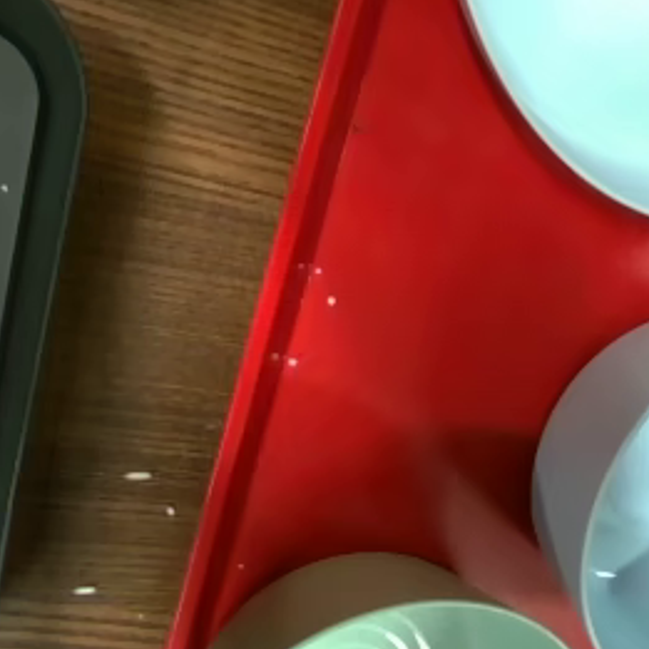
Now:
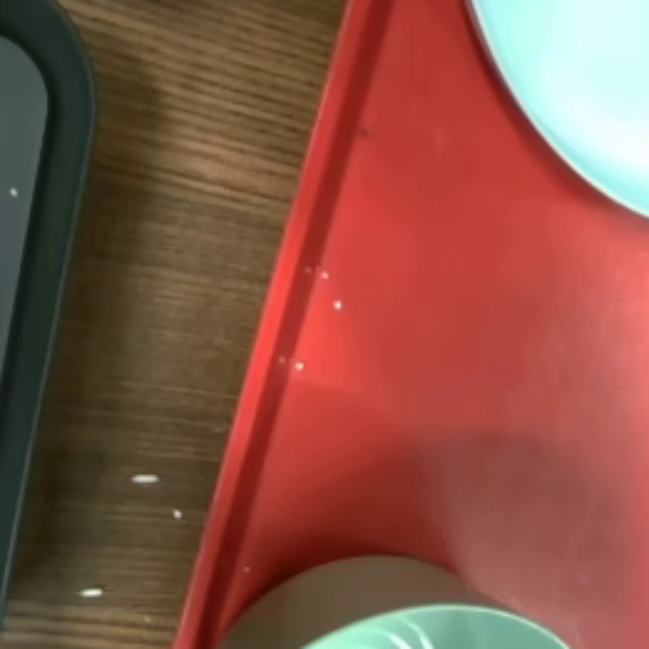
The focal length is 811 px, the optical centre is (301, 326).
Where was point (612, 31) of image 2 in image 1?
[606, 25]
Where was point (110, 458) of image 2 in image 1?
[103, 455]
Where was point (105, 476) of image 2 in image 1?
[98, 473]
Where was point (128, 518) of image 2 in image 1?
[121, 515]
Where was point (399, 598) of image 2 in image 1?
[393, 594]
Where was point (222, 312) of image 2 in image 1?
[215, 308]
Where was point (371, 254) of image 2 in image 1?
[365, 250]
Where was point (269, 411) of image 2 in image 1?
[263, 408]
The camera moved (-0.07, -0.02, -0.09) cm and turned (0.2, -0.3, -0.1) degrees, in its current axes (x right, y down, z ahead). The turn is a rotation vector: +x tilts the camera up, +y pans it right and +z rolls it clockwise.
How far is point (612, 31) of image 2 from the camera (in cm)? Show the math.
Match in image 1: (606, 25)
Lens distortion: small
Corrected for the turn = (606, 25) rotated by (-0.2, 0.3, 0.1) degrees = (611, 28)
Parallax in y = 28 − 31 = -3 px, too small to triangulate
Depth ≈ 21.6 cm
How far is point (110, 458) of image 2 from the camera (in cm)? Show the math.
Match in image 1: (103, 455)
Lens distortion: small
Corrected for the turn = (103, 455) rotated by (-0.2, 0.3, 0.1) degrees = (107, 457)
Parallax in x = 107 − 110 = -3 px, too small to triangulate
Depth ≈ 21.5 cm
